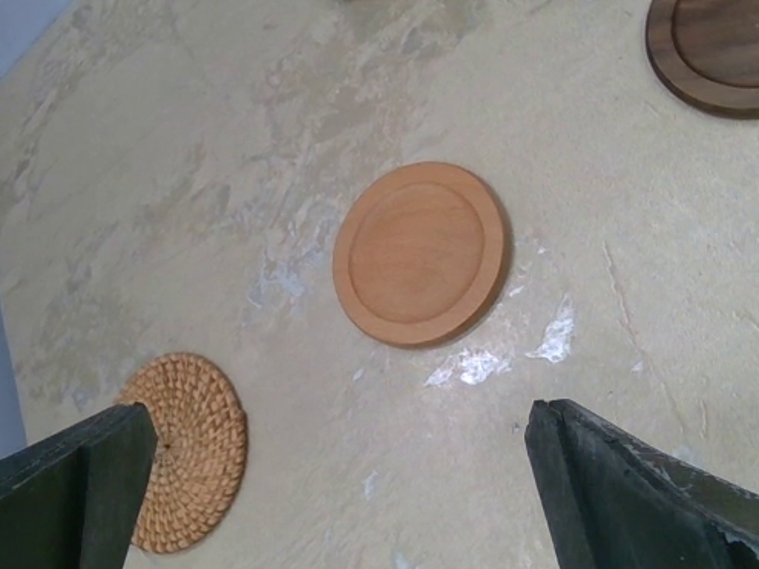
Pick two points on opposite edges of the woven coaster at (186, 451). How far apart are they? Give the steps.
Real size: about 10.2 cm
Opposite edges: (175, 354), (196, 541)
Size in the image = sqrt((196 - 175)^2 + (541 - 354)^2) = 188 px
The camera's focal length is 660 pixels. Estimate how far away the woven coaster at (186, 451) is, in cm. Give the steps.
Depth = focal length * real size / size in the image = 660 * 10.2 / 188 = 35.8 cm
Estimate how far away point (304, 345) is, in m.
0.338
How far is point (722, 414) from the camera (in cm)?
24.0
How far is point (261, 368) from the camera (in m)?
0.348
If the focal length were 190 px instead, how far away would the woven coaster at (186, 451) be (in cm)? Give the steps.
Depth = focal length * real size / size in the image = 190 * 10.2 / 188 = 10.3 cm
